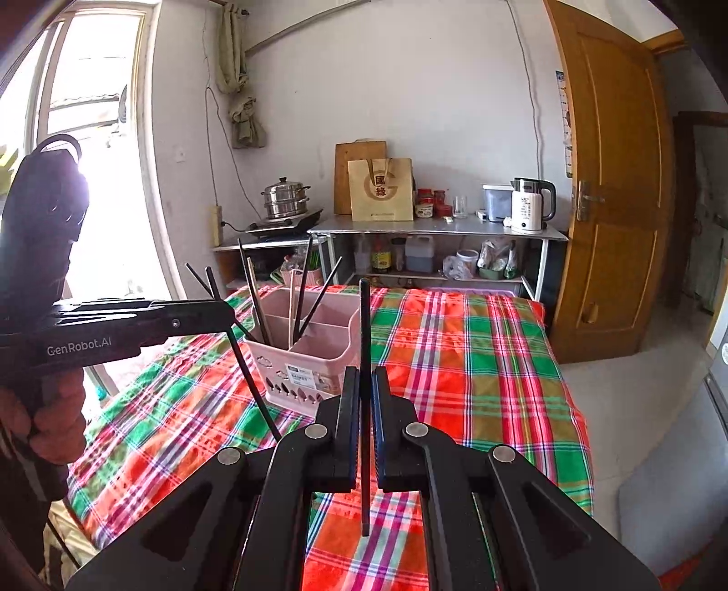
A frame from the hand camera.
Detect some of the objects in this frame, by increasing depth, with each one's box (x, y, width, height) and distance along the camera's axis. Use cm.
pink plastic basket: [247, 288, 113, 128]; 32.9 cm
plaid tablecloth: [69, 290, 523, 301]; 39.0 cm
white electric kettle: [503, 178, 53, 56]; 98.3 cm
clear plastic container: [483, 185, 31, 38]; 119.0 cm
beige paper bag: [348, 158, 65, 63]; 128.9 cm
wooden cutting board: [334, 140, 53, 75]; 143.0 cm
clear plastic container: [405, 235, 30, 38]; 150.3 cm
clear plastic container: [391, 237, 15, 34]; 154.4 cm
clear plastic container: [354, 234, 17, 40]; 158.9 cm

